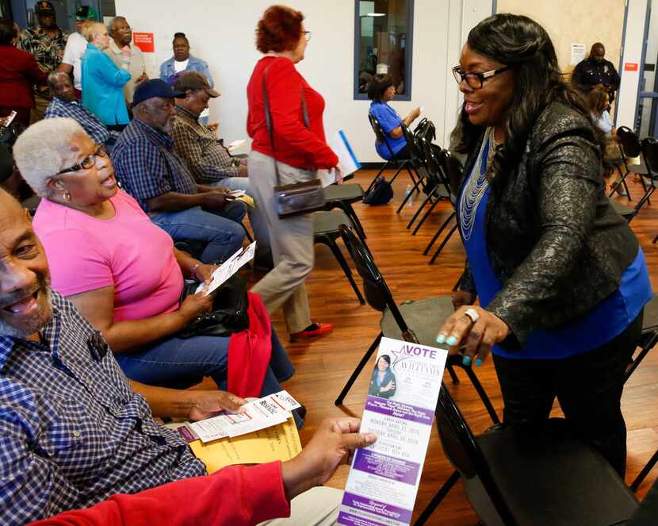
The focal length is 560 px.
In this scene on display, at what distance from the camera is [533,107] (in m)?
1.25

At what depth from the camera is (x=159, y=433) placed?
4.01ft

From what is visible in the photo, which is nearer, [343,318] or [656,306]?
[656,306]

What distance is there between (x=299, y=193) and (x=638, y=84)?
8.66 metres

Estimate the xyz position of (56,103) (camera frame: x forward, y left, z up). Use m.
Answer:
(4.46, 2.16, 1.26)

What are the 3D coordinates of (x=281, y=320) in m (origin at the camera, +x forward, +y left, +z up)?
(3.47, 0.29, -0.36)

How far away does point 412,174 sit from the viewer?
6996 mm

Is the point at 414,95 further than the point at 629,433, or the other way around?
the point at 414,95

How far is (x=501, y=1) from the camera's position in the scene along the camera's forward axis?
8188 mm

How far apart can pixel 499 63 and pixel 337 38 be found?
7.20 metres

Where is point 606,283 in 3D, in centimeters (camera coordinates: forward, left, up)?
(129, -64, -5)

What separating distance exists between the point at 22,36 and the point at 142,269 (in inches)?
230

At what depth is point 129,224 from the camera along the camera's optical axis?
6.04 feet

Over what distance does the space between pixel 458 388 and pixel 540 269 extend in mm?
1688

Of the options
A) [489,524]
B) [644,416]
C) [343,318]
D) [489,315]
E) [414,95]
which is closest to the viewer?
[489,315]

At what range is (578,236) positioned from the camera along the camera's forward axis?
1114 millimetres

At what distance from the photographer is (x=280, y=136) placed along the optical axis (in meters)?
2.73

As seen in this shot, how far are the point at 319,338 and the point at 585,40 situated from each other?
7.92 meters

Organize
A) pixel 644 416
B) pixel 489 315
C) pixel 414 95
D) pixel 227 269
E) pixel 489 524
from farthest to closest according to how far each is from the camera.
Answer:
pixel 414 95 > pixel 644 416 > pixel 227 269 > pixel 489 524 > pixel 489 315

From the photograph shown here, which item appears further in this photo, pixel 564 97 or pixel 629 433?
pixel 629 433

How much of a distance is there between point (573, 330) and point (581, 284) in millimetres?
152

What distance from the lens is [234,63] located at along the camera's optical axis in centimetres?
777

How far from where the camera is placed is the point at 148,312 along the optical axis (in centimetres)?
184
